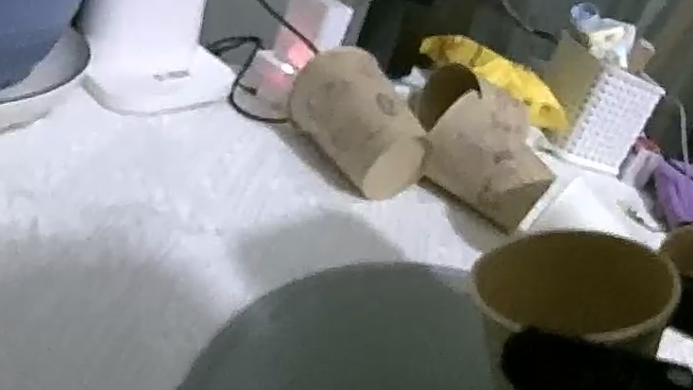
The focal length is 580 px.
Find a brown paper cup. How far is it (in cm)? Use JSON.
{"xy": [346, 105], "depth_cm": 34.2}
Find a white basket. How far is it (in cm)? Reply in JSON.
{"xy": [607, 105], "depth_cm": 51.0}
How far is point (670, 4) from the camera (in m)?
0.751
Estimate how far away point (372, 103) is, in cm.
33.8
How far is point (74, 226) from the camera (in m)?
0.251
